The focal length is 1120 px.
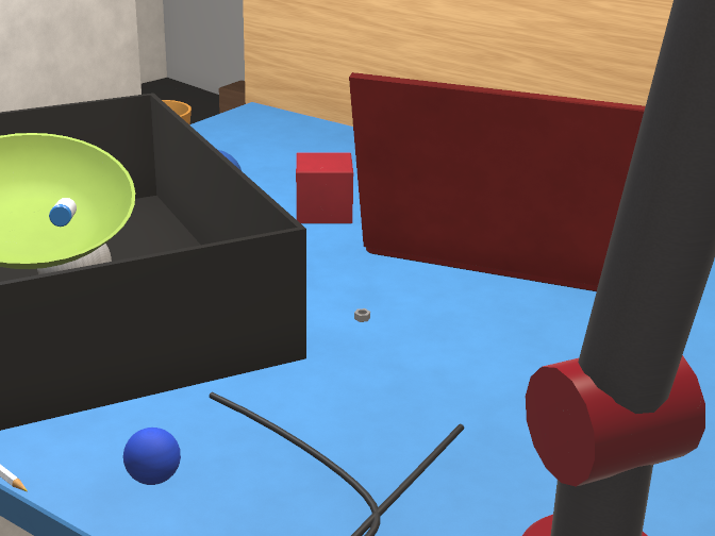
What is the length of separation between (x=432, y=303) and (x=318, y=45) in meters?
0.56

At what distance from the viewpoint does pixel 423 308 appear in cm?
102.7

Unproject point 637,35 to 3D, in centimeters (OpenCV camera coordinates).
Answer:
(30.4, -25.2, 121.9)

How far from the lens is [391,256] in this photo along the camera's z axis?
112.5 cm

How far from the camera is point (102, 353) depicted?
85.0 cm

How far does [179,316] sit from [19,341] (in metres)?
0.12

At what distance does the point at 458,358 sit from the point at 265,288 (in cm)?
17.8

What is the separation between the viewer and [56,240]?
98.1 cm

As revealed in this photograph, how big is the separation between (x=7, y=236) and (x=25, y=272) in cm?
10.1

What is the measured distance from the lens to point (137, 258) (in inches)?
32.80

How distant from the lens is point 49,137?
1.03 metres

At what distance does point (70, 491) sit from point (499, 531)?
29.5cm

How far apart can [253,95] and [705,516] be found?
38.82 inches

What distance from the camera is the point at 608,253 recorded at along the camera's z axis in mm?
572

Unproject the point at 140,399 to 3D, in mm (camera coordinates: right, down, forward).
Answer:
(-171, 104, 880)

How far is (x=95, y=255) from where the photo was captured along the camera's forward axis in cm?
99.6

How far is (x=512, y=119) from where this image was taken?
3.192 ft

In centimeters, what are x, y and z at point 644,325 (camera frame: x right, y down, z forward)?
(14.4, 2.9, 56.6)
